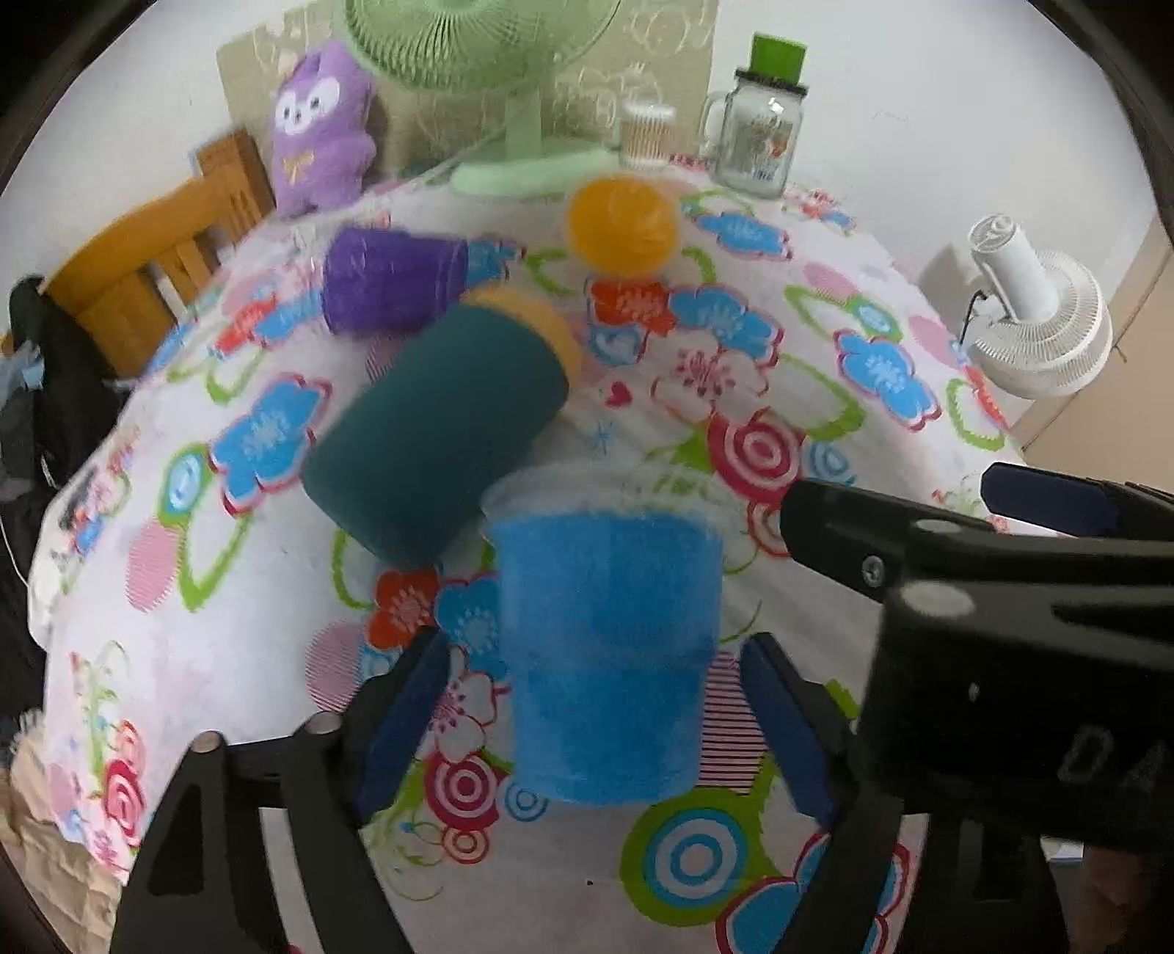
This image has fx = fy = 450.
The blue cup measures 5.5 centimeters across.
From where the picture was taken, the blue cup is about 9.8 centimeters away.
